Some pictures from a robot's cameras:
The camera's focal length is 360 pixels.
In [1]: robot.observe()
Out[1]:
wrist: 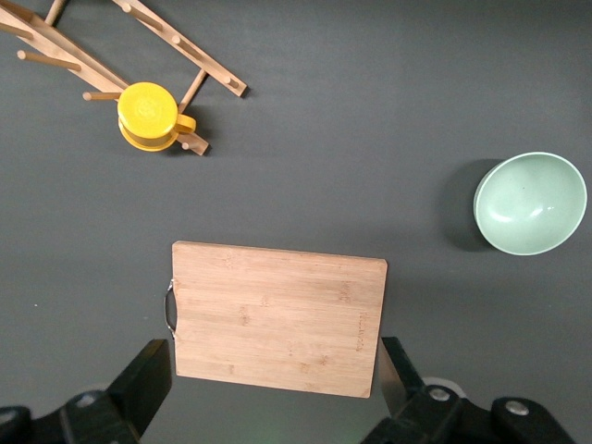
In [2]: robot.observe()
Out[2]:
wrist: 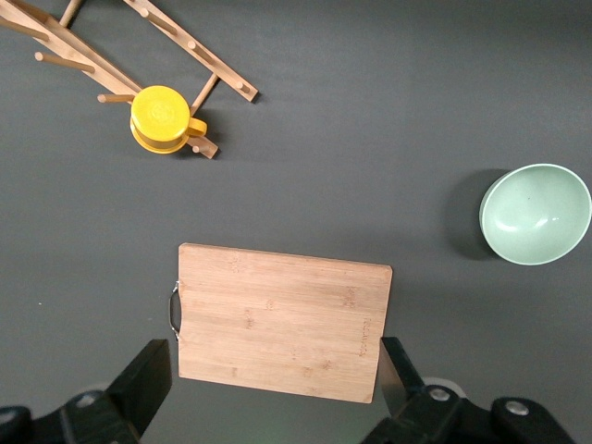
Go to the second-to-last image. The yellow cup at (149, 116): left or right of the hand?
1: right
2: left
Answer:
2: left
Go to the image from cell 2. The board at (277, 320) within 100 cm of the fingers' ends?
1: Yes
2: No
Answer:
1: Yes
